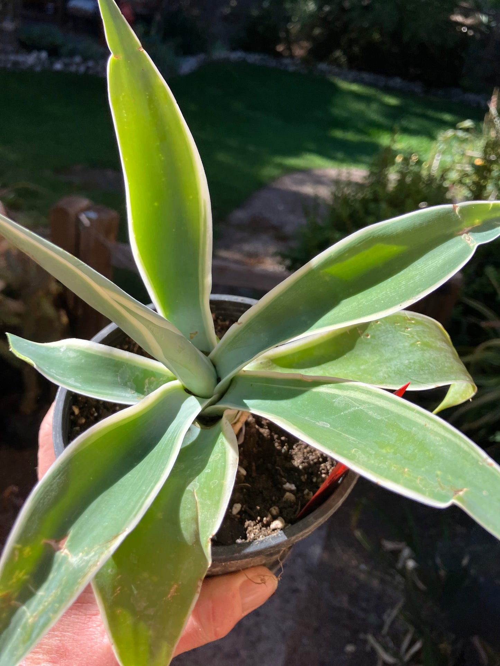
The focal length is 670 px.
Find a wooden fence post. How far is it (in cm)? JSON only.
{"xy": [85, 246], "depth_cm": 127.9}
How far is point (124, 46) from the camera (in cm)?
68.7
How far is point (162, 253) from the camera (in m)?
0.740
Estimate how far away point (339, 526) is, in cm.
140.1
